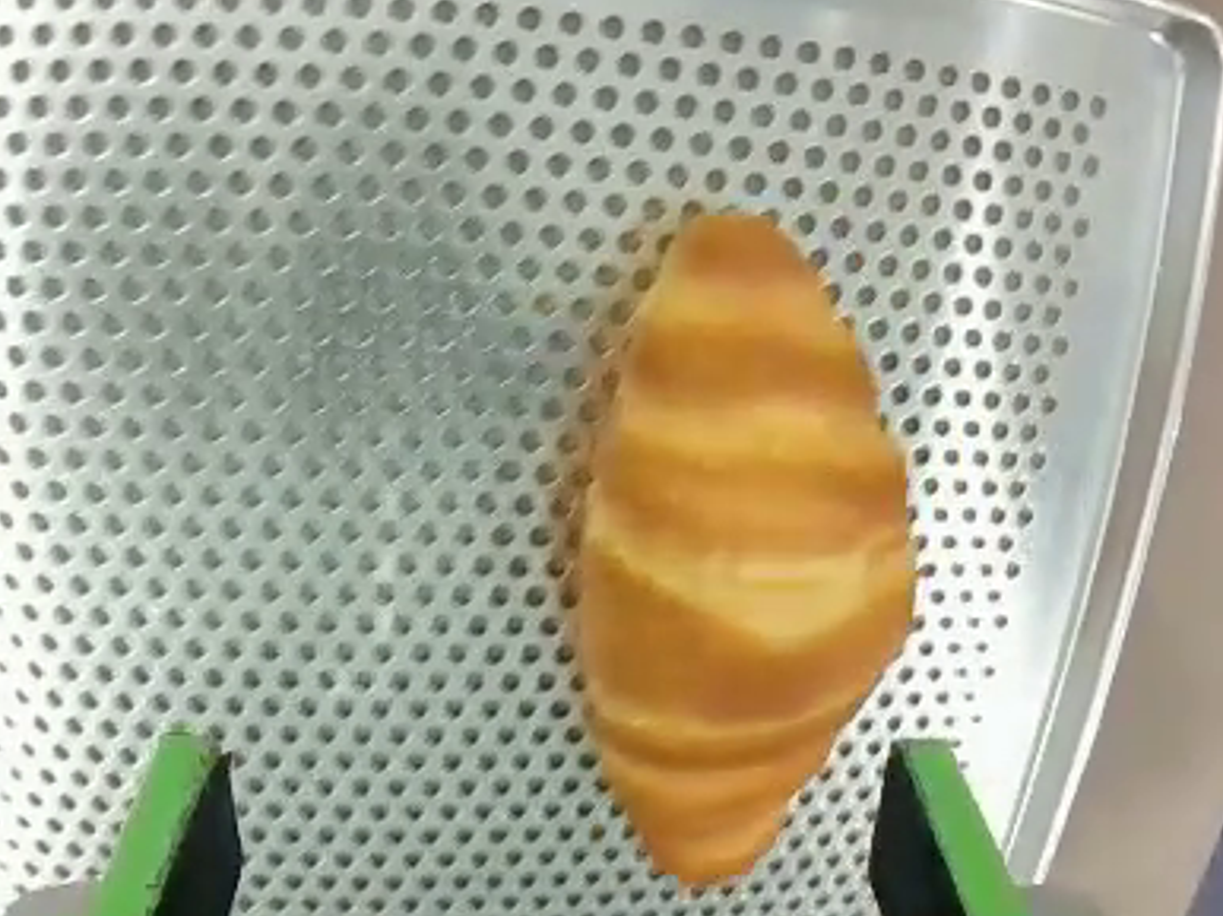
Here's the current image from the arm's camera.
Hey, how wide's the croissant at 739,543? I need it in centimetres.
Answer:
6.6 centimetres.
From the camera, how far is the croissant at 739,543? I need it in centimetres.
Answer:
20.0 centimetres.
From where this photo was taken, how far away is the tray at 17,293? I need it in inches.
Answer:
8.3 inches.
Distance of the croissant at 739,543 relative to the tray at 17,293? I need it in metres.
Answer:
0.149 metres.
